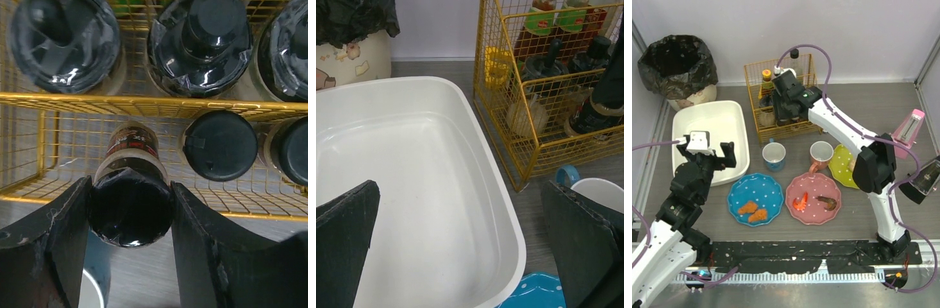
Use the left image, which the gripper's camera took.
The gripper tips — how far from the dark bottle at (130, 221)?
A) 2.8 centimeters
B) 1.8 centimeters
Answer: A)
